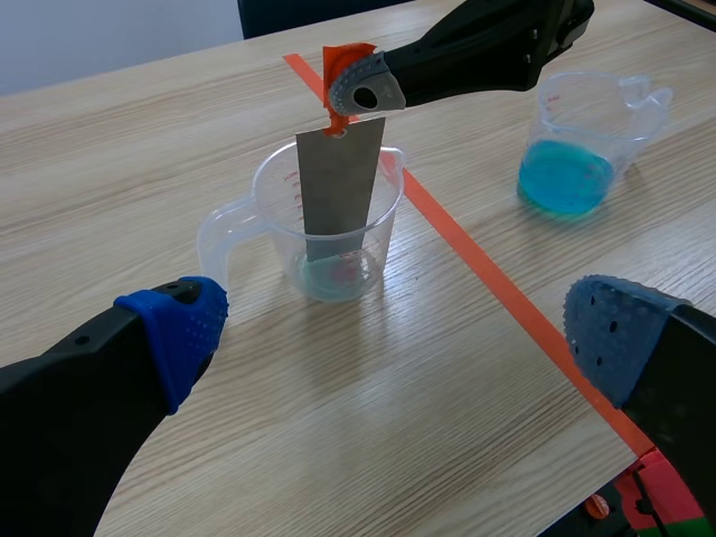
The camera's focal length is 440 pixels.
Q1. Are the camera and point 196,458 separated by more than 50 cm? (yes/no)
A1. no

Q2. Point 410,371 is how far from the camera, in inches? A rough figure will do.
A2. 11 in

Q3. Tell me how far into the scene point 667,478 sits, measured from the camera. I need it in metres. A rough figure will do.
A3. 0.23 m

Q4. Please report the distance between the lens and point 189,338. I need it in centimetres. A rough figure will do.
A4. 9 cm

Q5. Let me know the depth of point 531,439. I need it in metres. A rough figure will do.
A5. 0.26 m

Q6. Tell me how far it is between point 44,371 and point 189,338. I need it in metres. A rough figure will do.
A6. 0.03 m

